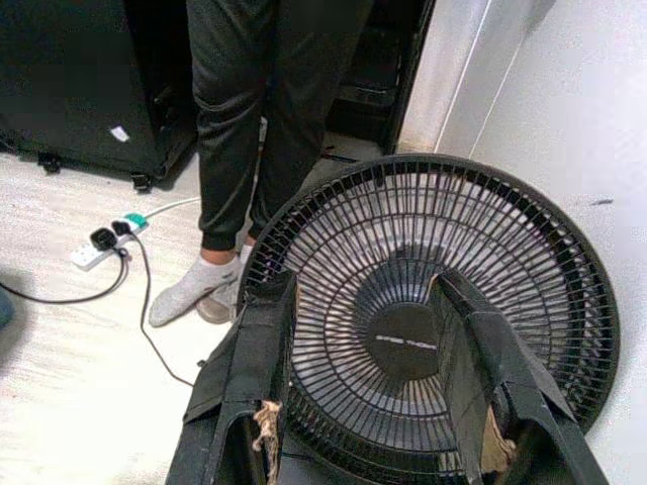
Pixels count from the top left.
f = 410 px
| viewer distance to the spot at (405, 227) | 0.347 meters |
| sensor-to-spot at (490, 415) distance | 0.068 meters |
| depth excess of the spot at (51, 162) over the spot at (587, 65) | 0.645 meters |
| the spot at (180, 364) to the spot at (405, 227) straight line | 0.663 meters |
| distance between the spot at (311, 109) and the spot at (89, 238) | 0.679 meters |
